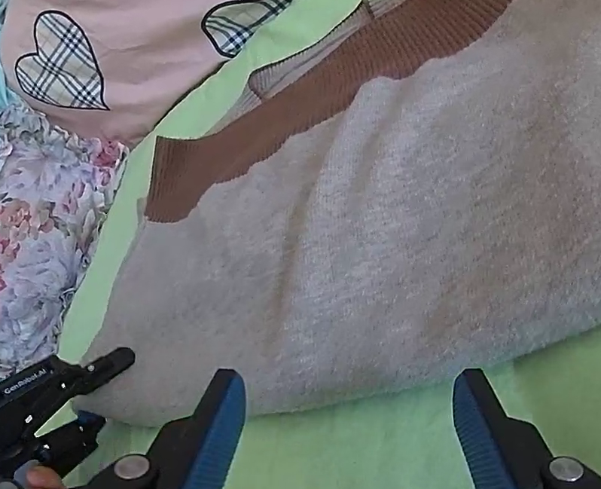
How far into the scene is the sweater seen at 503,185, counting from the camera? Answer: 17.2 cm
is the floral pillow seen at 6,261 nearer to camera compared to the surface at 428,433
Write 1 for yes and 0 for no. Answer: 0
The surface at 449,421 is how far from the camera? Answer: 15.4 cm
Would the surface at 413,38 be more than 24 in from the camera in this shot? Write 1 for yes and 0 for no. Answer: 0
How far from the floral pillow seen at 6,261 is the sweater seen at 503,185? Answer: 67.7 cm
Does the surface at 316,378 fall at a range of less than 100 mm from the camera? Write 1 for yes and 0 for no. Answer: 0
